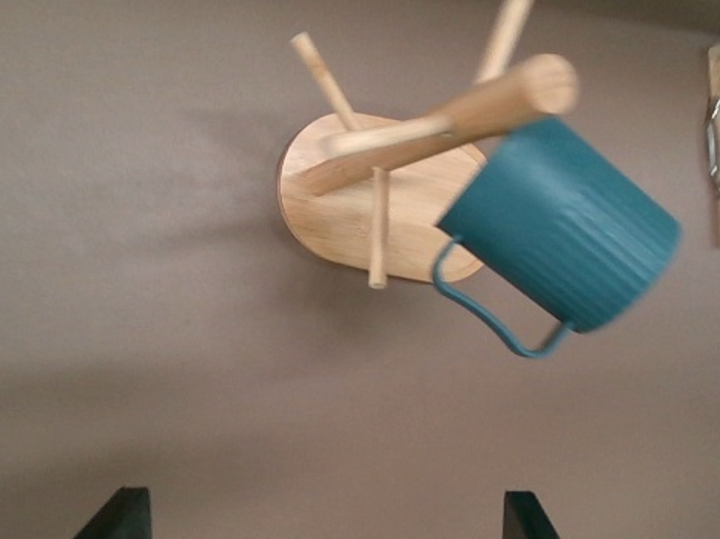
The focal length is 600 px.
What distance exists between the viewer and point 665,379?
2.182ft

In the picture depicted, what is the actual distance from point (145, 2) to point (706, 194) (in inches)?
24.68

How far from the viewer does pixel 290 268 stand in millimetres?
496

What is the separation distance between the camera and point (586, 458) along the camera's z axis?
0.619 m

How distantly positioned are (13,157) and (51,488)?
9.30 inches

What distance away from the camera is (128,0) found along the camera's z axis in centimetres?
44.7

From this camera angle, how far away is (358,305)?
520 millimetres

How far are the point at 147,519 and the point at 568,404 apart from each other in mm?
538

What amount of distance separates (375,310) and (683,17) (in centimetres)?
50.5

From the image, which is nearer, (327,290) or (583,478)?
(327,290)

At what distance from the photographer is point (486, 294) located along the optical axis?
57.1 centimetres

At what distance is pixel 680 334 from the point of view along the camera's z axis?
0.675 meters

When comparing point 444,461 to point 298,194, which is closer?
point 298,194

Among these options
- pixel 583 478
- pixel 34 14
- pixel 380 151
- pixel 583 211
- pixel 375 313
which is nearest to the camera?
pixel 583 211

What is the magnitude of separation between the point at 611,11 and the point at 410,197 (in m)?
0.323

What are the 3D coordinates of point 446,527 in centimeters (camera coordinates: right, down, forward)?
(8.0, 24.1, 55.2)

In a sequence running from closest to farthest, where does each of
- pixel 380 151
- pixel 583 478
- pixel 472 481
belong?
pixel 380 151, pixel 472 481, pixel 583 478

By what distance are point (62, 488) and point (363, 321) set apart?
262 mm

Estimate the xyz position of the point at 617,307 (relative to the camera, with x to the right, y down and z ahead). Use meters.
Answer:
(0.122, 0.018, 0.281)

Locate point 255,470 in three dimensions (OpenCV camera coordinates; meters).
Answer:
(-0.085, 0.163, 0.482)

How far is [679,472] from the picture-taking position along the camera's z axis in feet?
2.208

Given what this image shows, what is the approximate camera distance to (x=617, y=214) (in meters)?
0.274

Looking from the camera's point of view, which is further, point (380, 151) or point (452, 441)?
point (452, 441)
